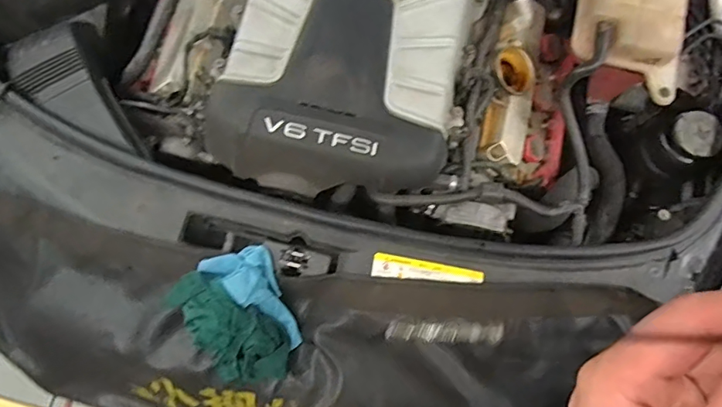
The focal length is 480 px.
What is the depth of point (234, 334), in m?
0.562
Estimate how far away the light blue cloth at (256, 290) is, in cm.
60.3
